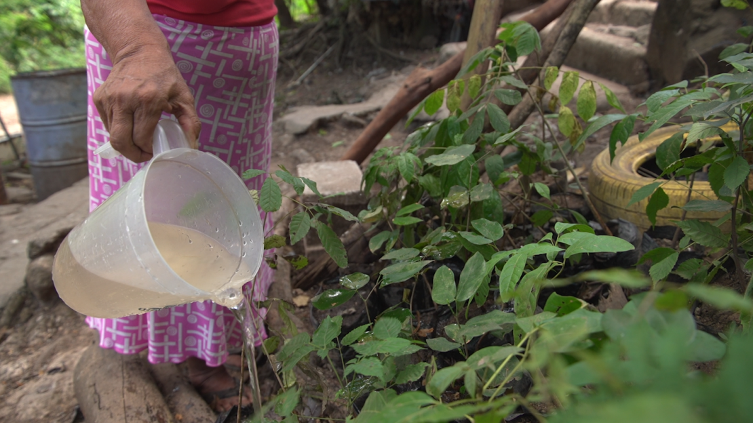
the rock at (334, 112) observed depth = 311 cm
